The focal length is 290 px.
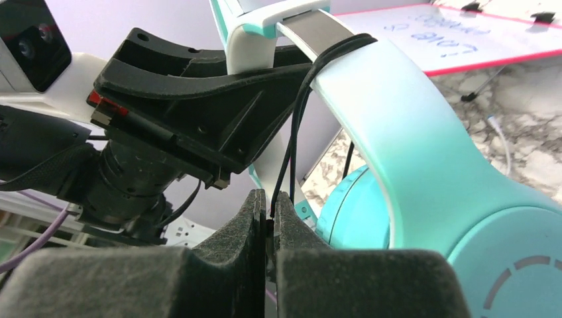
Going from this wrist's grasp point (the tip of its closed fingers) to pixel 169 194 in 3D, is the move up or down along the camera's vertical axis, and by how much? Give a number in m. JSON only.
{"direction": "down", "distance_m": 0.074}

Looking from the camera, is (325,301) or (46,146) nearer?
(325,301)

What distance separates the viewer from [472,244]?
8.4 centimetres

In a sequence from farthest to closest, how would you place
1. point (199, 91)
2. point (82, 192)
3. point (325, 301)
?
point (82, 192), point (199, 91), point (325, 301)

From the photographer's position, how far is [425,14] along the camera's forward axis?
0.61 m

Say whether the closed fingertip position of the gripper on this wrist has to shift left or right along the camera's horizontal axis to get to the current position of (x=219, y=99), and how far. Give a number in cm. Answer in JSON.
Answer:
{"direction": "left", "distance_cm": 3.2}

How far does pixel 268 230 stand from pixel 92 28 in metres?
0.68

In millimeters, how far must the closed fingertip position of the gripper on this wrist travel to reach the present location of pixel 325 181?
630

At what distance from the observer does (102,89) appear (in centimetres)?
14.6

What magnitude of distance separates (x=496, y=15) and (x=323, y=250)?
0.72 m

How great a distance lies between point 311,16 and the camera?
0.12 meters

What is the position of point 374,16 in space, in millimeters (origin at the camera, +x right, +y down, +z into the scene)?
(201, -316, 626)

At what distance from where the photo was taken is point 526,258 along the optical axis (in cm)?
8.6

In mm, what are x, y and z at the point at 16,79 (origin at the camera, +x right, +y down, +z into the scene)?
(-133, -40, 142)

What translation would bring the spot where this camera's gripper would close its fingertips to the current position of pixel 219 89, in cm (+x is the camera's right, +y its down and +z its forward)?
(-3.0, -5.9, 1.1)

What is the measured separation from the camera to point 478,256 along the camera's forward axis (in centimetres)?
8.5

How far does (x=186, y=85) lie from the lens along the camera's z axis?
0.16 meters

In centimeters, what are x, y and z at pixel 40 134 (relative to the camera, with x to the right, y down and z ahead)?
(-16.4, -1.8, 19.2)

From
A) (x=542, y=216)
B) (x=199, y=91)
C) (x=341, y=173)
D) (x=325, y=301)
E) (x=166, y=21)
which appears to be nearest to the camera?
(x=325, y=301)

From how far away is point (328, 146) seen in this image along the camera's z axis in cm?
83.3

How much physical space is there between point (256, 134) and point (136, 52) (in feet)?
0.30

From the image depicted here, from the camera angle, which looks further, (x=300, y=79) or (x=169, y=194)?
(x=169, y=194)

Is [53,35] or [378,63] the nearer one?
[378,63]

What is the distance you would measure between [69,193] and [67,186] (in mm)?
11

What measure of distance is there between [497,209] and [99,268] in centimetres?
10.0

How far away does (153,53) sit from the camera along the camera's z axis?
0.18 m

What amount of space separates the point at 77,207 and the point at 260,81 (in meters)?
0.21
